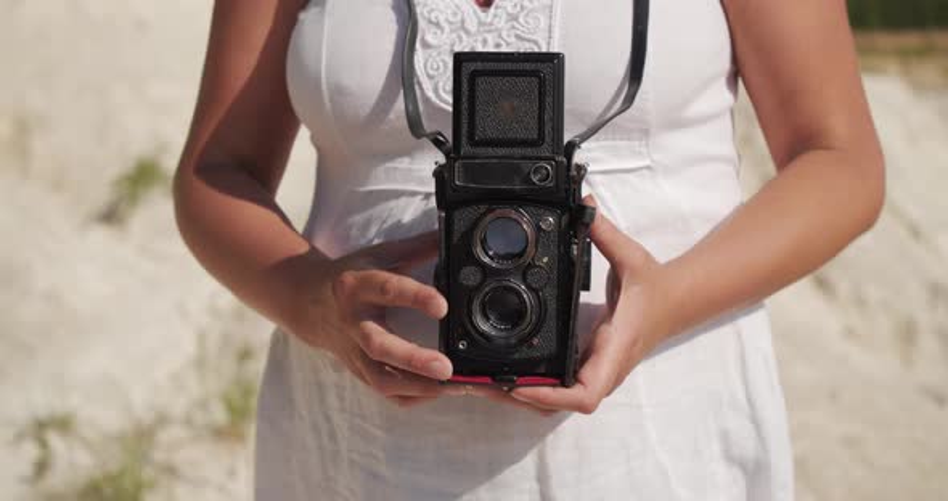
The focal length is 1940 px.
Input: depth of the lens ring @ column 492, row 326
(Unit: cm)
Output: 107.7
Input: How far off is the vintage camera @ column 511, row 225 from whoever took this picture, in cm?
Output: 106.4
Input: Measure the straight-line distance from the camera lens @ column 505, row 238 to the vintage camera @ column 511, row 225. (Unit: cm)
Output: 0.8
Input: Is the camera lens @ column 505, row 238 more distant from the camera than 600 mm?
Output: yes
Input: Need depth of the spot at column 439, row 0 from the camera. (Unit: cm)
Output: 114.4
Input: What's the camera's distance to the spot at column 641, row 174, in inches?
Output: 44.5
